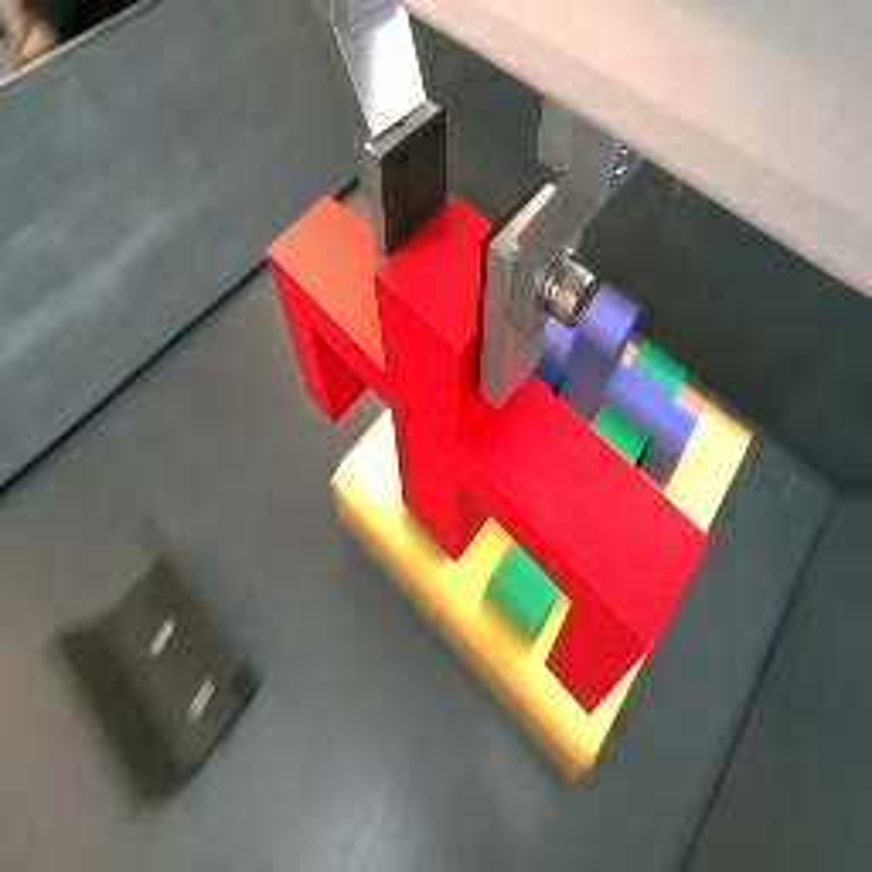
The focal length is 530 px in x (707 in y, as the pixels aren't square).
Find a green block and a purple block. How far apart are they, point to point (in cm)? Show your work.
Green block: at (519, 587), depth ≈ 33.4 cm
Purple block: at (604, 332), depth ≈ 36.0 cm
Offset in the image plane ≈ 13.9 cm
Depth offset = 36.0 - 33.4 = 2.6 cm
Distance = sqrt(offset in the image plane^2 + depth offset^2) = sqrt(13.9^2 + 2.6^2) = 14.1 cm
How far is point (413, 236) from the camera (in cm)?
15.7
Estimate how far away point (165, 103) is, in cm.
51.6
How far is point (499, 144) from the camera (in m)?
0.53
